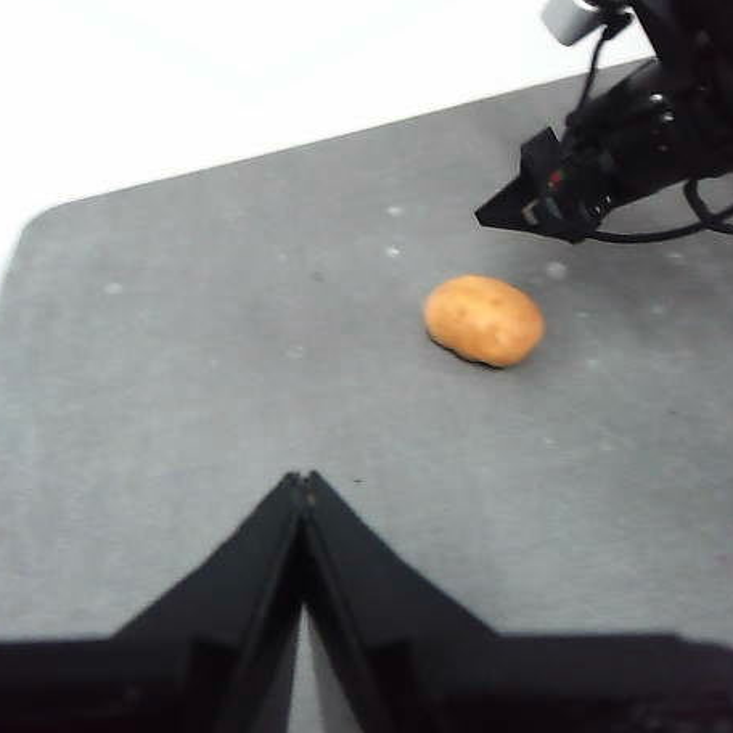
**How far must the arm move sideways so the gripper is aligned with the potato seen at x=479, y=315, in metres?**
0.128 m to the right

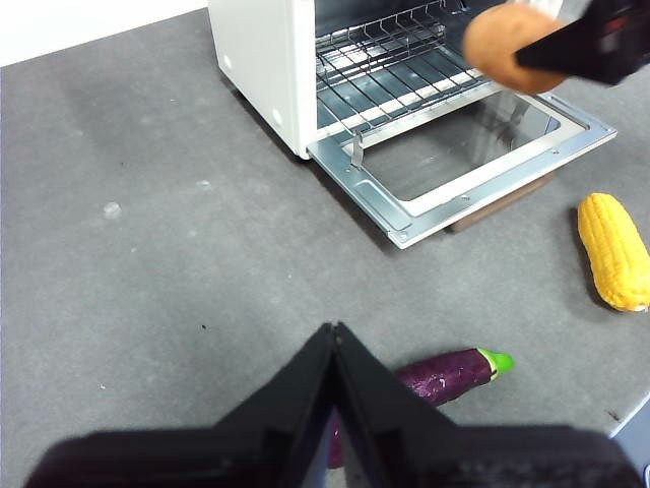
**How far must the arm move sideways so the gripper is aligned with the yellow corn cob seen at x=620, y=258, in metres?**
0.241 m to the right

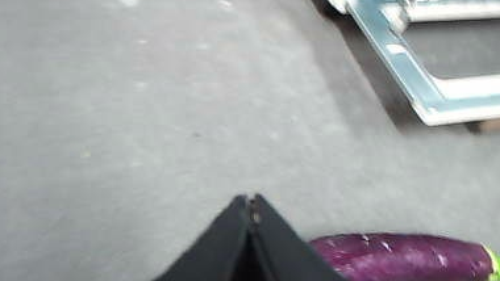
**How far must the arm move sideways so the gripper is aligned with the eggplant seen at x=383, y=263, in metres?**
0.084 m to the right

